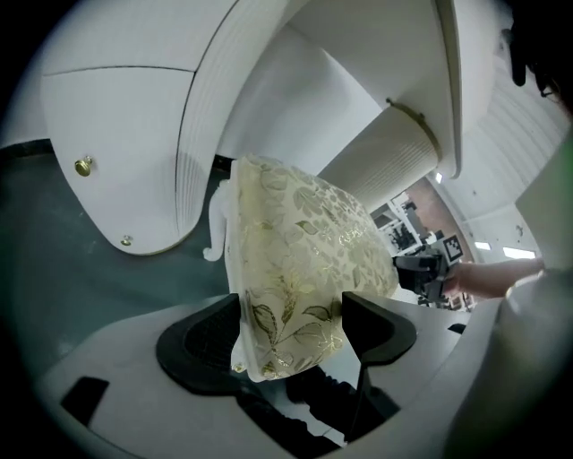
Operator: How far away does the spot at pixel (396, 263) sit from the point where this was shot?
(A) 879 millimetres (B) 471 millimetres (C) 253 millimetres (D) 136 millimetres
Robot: (C)
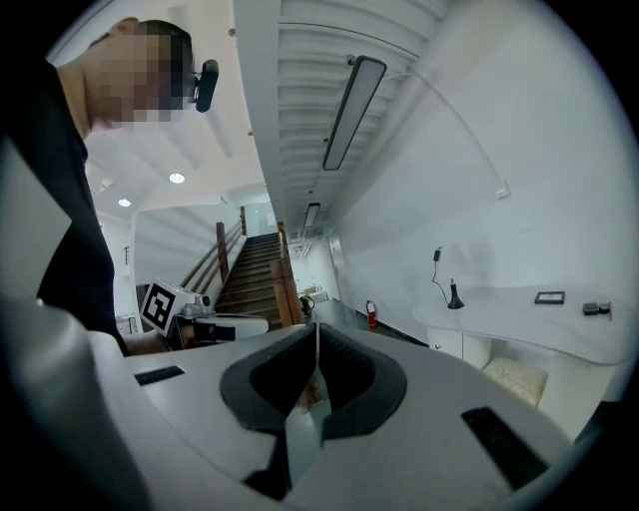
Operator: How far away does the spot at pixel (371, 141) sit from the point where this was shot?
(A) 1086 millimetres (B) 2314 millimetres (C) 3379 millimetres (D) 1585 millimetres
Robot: (D)
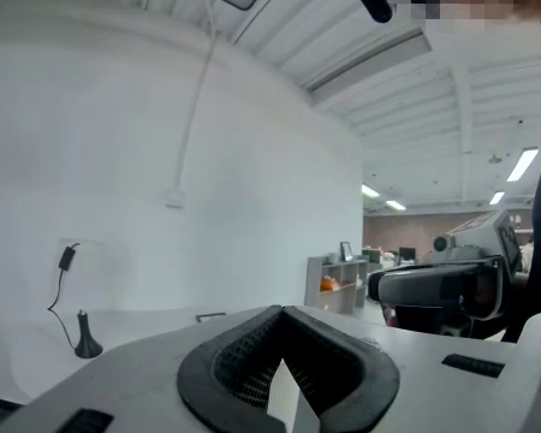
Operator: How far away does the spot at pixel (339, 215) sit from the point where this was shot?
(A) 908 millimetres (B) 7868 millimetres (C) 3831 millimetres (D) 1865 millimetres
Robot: (D)
